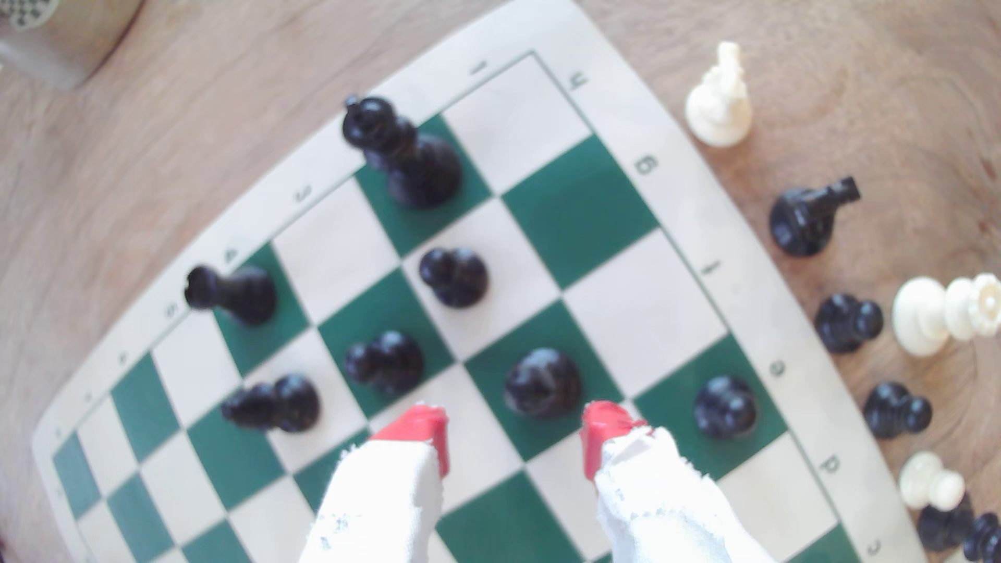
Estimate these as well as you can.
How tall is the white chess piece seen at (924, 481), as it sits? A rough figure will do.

The white chess piece seen at (924, 481) rises 0.03 m from the work surface.

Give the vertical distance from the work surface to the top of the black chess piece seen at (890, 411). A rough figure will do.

The top of the black chess piece seen at (890, 411) is 0.03 m above the work surface.

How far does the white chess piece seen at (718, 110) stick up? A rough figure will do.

As it sits, the white chess piece seen at (718, 110) is 0.04 m tall.

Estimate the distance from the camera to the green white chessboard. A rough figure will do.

The distance between the lens and the green white chessboard is 0.21 m.

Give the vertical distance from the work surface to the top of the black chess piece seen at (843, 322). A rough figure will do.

The top of the black chess piece seen at (843, 322) is 0.03 m above the work surface.

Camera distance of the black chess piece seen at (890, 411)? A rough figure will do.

The estimated depth of the black chess piece seen at (890, 411) from the camera is 0.17 m.

